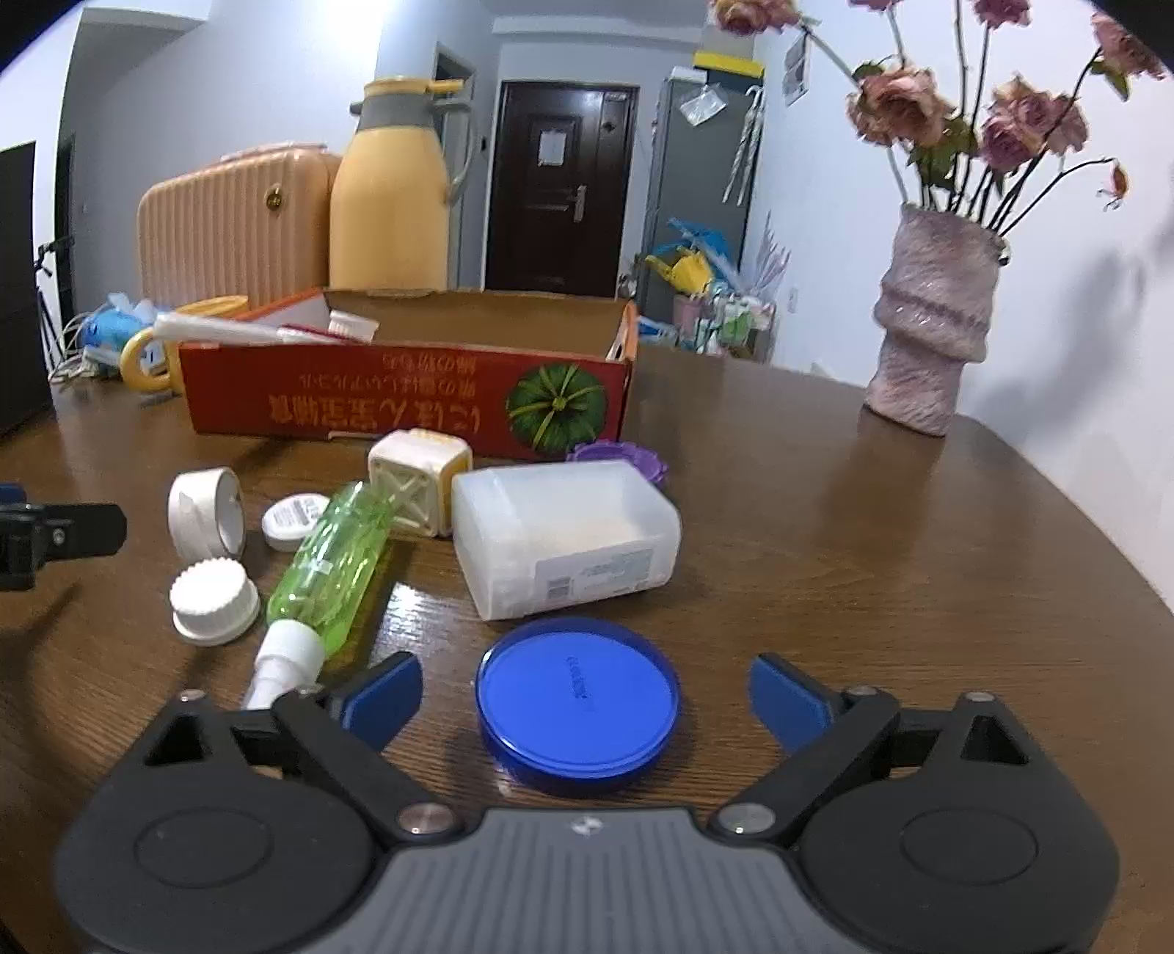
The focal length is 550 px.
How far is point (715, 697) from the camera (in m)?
0.19
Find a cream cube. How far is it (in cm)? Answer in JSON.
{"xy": [418, 470], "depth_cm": 23.9}
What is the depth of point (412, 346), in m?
0.29
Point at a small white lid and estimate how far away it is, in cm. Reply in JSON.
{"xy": [293, 520], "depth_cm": 24.0}
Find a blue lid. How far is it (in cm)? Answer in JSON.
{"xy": [576, 701], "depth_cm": 16.6}
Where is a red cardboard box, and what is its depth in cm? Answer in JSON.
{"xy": [411, 411], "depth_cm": 31.8}
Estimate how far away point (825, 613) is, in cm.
24.0
